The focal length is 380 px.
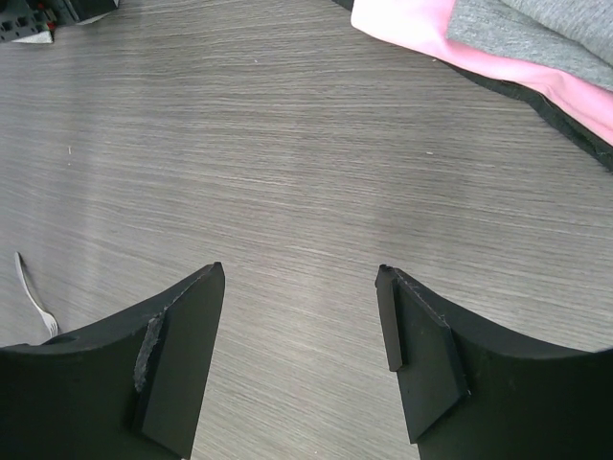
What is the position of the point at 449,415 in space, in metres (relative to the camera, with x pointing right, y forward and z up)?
(0.031, 0.080, -0.040)

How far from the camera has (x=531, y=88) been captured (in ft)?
0.725

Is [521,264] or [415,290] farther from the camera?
[521,264]

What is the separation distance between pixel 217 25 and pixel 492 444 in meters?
0.381

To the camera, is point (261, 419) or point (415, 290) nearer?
point (415, 290)

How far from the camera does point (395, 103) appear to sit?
0.275 meters

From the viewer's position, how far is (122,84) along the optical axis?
1.362ft

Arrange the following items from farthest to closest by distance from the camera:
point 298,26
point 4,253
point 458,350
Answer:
point 4,253
point 298,26
point 458,350

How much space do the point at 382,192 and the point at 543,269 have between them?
0.118 meters

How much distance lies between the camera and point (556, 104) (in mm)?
215

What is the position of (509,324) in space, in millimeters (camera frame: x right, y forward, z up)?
(134, 248, -63)

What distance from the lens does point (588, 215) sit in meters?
0.224

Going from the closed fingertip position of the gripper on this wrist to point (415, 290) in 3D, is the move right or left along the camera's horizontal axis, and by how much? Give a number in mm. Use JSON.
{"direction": "right", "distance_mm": 35}

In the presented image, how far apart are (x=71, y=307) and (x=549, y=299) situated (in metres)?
0.530

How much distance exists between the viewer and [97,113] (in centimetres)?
43.9

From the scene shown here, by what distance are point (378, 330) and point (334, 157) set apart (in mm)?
140

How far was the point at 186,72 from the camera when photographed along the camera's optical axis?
1.213ft

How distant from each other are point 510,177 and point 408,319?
176 mm

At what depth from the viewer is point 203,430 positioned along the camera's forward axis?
38.6 cm

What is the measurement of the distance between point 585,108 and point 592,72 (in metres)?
0.019

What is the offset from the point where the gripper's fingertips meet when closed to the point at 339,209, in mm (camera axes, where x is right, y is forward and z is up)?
(28, 151, 34)

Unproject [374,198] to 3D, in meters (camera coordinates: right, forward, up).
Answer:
(0.051, 0.286, 0.023)

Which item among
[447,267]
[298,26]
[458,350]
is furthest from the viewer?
[298,26]

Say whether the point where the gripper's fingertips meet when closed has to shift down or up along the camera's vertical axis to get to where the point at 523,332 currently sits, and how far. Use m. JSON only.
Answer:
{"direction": "down", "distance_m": 0.049}

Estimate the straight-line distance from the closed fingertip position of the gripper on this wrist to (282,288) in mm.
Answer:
186

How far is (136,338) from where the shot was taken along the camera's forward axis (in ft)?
0.253

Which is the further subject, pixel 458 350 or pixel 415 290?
pixel 415 290
